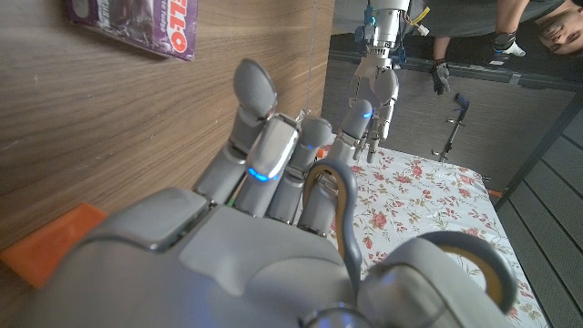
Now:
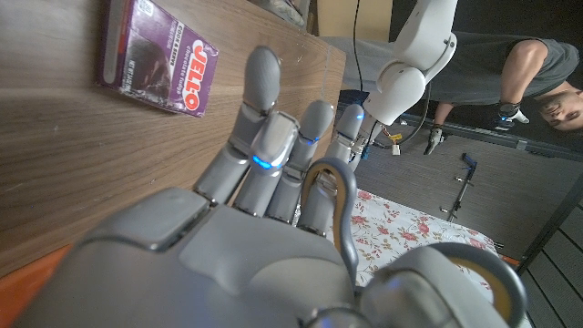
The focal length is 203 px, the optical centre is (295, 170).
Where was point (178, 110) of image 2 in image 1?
[165, 52]
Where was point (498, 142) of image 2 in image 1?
[492, 78]
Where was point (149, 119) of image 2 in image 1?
[135, 67]
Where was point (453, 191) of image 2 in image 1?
[445, 134]
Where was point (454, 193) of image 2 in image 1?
[445, 136]
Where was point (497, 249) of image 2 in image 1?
[485, 182]
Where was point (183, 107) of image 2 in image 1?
[170, 48]
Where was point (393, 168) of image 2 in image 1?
hidden
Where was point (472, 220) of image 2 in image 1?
[462, 160]
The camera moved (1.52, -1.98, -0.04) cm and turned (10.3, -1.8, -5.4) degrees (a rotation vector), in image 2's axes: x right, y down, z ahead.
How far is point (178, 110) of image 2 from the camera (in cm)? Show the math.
Same point in image 1: (165, 52)
Lens distortion: small, but non-square pixels can throw off triangulation
Depth ≈ 21.3 cm
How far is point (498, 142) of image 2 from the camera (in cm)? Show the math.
Same point in image 1: (492, 78)
Lens distortion: small, but non-square pixels can throw off triangulation
Depth ≈ 157.1 cm
